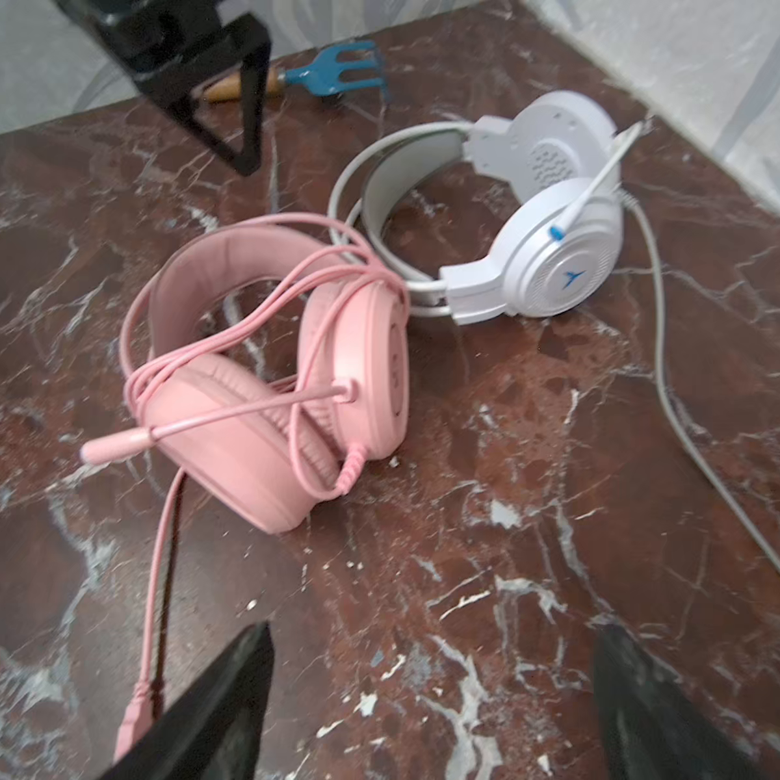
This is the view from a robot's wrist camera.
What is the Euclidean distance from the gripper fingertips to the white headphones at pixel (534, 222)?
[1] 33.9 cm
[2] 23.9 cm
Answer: 2
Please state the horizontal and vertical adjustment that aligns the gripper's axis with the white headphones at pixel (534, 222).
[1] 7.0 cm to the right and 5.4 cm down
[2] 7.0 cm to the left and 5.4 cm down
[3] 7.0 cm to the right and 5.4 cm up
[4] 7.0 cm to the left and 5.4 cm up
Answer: 3
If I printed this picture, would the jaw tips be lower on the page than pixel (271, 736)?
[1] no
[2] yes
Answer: 1
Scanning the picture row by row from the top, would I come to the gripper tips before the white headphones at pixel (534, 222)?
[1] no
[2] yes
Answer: 1
